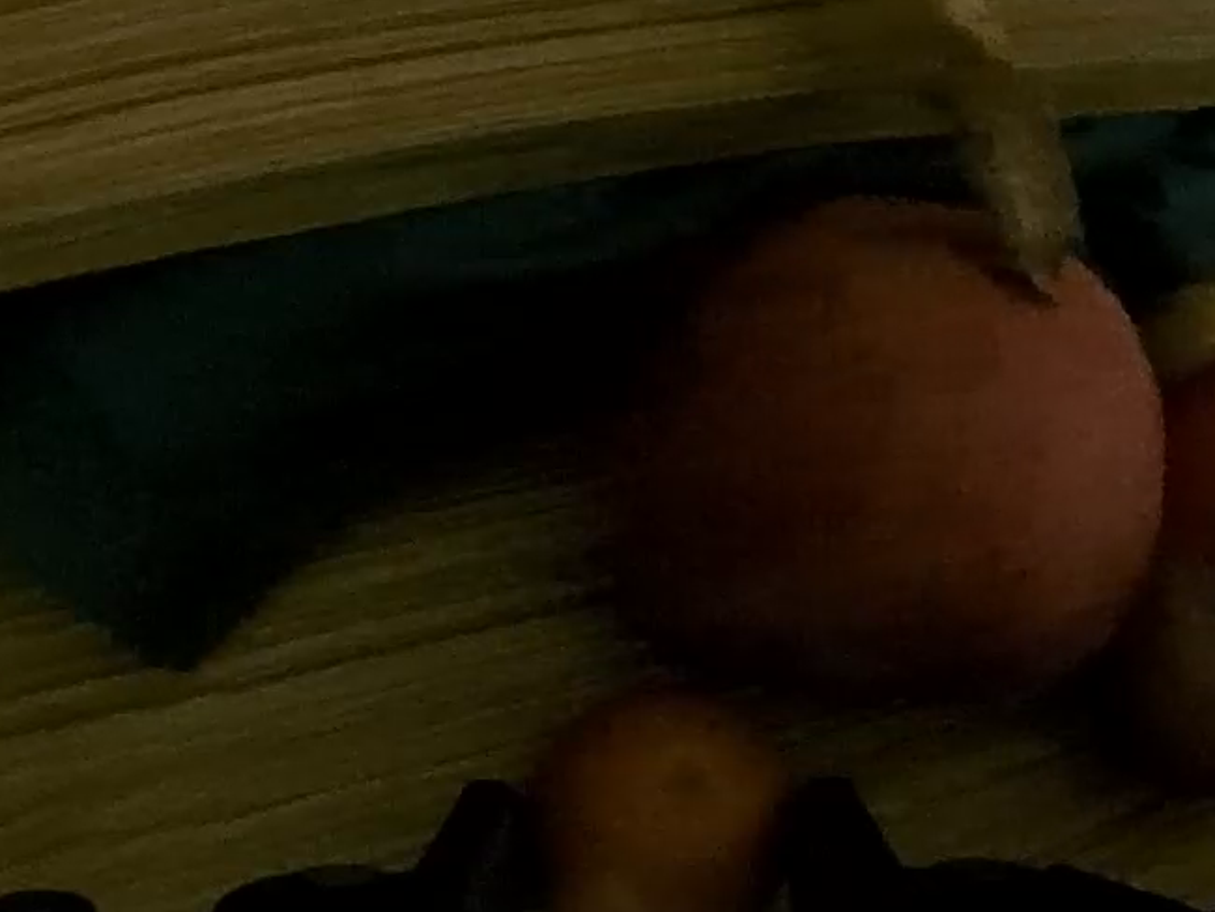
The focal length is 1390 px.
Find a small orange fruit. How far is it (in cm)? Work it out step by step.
Location: (664, 819)
Edge pixels: (540, 845), (777, 814)
Size in the image = √((777 - 540)² + (845 - 814)²) = 239 px
True size ≈ 2.6 cm
Depth = focal length × true size / size in the image = 1390 × 2.6 / 239 = 15.1 cm
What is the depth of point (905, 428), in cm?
13.8
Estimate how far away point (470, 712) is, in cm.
17.6
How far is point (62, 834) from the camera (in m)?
0.16
